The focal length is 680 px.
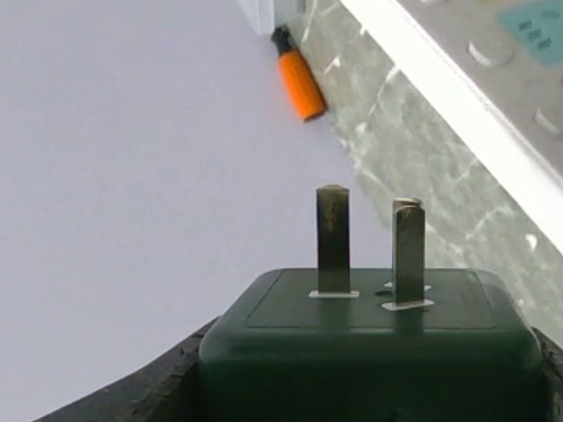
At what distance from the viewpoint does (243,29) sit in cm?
67.1

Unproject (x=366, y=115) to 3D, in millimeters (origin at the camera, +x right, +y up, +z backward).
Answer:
(73, 81, -578)

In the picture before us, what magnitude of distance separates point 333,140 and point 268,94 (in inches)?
2.93

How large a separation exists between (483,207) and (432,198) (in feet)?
0.26

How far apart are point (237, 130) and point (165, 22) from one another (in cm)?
11.5

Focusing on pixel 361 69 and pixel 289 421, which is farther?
pixel 361 69

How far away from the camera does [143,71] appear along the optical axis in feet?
2.13

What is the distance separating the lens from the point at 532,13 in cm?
27.3

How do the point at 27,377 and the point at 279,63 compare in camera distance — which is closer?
the point at 27,377

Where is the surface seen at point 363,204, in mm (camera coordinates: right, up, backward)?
(83, 6, -675)

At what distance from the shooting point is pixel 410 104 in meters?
0.49

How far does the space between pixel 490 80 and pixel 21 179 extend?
0.47 metres

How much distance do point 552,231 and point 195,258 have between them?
17.56 inches

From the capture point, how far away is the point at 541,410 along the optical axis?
10.3cm

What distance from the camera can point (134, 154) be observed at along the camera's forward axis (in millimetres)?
641

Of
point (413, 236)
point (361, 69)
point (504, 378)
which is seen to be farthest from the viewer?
point (361, 69)

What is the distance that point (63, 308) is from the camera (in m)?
0.62

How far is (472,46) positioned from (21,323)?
1.576 ft

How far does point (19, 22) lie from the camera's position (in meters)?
0.63

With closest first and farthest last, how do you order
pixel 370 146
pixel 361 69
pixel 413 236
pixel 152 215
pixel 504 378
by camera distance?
pixel 504 378 → pixel 413 236 → pixel 361 69 → pixel 370 146 → pixel 152 215

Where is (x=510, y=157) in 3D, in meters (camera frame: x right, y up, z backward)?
(0.084, 0.020, -0.241)

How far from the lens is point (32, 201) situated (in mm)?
620

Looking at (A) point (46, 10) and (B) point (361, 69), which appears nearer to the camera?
(B) point (361, 69)
